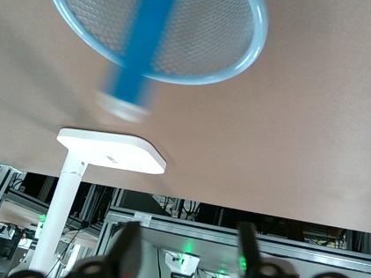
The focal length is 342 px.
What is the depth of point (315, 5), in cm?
22.6
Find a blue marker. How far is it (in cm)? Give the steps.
Pixel: (147, 29)
Edge pixels: (136, 13), (165, 23)
Size in pixels = √((165 − 136)² + (23 − 13)²) = 31 px
Real size ≈ 1.2 cm
Depth = focal length × real size ÷ size in pixels = 342 × 1.2 ÷ 31 = 13.2 cm
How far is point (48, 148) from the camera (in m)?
0.658
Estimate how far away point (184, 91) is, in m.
0.361
